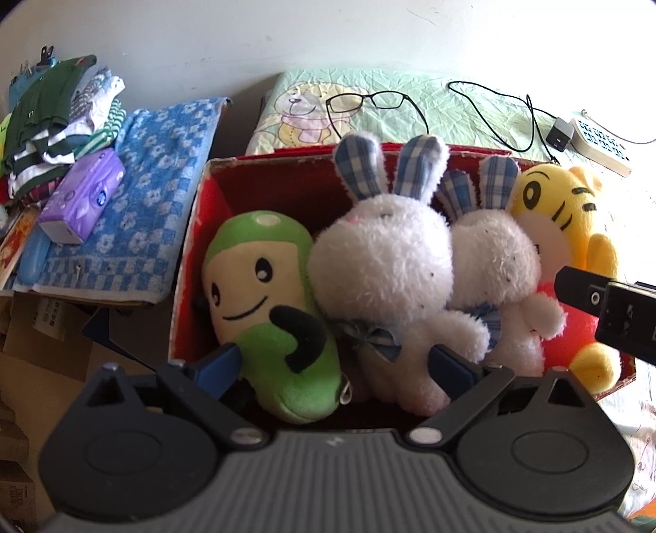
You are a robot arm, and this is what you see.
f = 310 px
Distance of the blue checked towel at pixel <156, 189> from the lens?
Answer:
Roughly 0.383 meters.
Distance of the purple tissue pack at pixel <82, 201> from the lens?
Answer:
Roughly 0.318 meters.
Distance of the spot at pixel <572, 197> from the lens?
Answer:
Roughly 0.148 meters.
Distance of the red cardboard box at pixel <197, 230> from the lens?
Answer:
Roughly 0.178 meters.
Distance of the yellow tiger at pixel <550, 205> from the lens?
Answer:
Roughly 0.159 meters.
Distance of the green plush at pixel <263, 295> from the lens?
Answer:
Roughly 0.154 meters.
